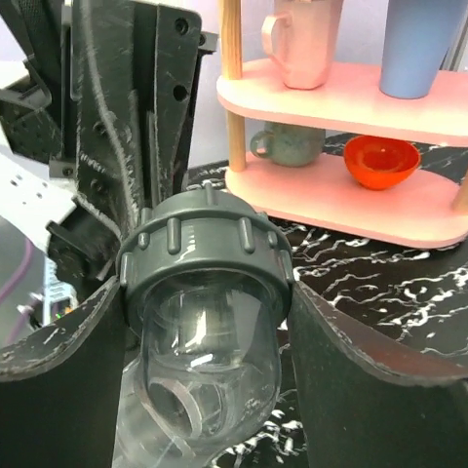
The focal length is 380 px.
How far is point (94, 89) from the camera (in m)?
0.172
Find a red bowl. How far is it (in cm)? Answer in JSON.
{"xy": [379, 161], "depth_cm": 61.1}
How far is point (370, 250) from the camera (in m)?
0.560
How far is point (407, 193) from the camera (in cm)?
60.1
